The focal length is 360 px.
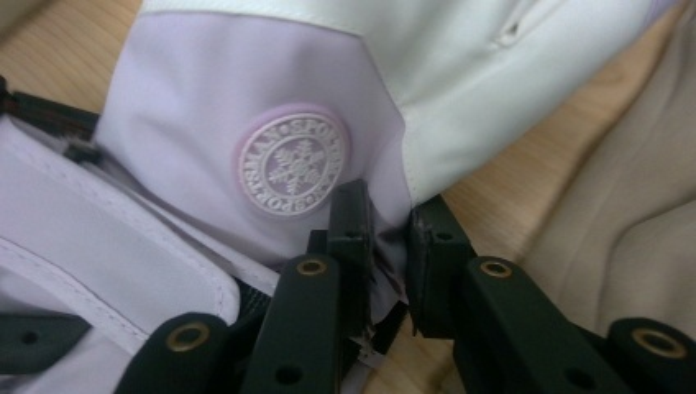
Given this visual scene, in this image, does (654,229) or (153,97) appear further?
(654,229)

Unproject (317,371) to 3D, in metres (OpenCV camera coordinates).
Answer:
(-0.004, 0.023, 0.046)

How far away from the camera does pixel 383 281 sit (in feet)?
0.305

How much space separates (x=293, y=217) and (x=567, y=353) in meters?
0.065

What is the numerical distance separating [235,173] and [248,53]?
0.027m

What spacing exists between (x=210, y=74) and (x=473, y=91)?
61 mm

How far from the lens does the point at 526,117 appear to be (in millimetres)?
88

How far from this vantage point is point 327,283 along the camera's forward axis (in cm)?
6.4

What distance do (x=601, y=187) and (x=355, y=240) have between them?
99 mm

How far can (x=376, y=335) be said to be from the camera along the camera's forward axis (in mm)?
105

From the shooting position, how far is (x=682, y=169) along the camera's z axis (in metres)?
0.120

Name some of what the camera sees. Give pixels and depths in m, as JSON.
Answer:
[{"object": "badge", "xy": [293, 164], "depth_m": 0.087}]

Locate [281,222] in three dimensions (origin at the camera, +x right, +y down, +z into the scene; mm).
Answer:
(-17, 7, 93)

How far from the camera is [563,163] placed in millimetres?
127

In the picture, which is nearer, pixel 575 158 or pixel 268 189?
pixel 268 189

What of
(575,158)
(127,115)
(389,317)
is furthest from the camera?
(575,158)

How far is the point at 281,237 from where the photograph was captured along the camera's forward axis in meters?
0.095

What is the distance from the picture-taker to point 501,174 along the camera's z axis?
129 mm
